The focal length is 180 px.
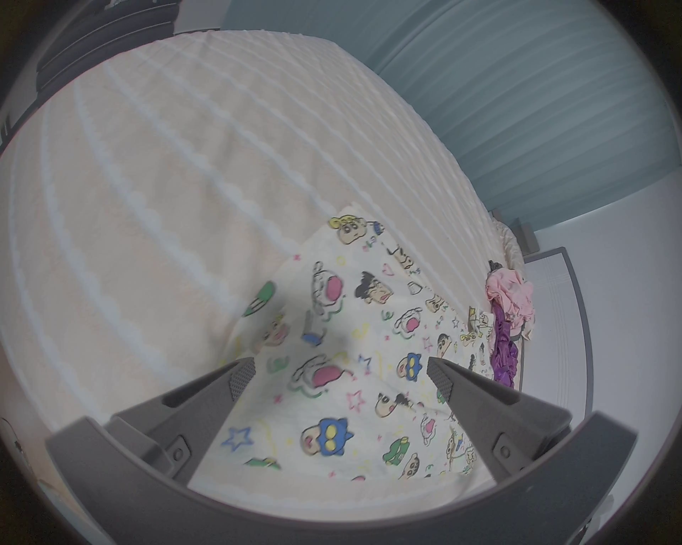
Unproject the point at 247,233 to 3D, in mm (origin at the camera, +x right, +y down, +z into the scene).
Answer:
(-89, -38, 165)

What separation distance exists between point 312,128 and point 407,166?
0.26 m

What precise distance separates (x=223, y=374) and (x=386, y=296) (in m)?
0.20

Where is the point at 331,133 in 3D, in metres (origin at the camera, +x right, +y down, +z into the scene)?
(-0.014, -0.244, 0.276)

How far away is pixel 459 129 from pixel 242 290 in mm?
1463

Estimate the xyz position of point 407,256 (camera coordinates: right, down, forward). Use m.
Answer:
(0.103, -0.025, 0.269)

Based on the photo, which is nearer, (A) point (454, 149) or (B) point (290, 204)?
(B) point (290, 204)

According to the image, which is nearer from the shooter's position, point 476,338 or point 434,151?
point 476,338

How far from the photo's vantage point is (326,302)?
19.0 cm

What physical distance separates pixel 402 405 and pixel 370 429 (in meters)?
0.06

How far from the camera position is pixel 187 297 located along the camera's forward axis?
0.12 m

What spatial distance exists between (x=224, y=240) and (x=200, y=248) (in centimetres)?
2.3

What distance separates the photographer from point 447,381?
0.236 ft

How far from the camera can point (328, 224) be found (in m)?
0.22

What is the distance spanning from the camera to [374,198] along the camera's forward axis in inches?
11.28

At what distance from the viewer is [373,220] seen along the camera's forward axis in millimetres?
246

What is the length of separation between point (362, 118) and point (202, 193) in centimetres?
40.3

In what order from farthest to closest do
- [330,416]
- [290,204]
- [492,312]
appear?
[492,312]
[290,204]
[330,416]

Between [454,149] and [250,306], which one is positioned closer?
[250,306]

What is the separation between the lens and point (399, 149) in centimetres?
40.8

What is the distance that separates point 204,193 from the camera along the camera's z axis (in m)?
0.15

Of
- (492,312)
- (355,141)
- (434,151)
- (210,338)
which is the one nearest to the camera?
(210,338)

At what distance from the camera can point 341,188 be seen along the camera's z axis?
0.821 ft
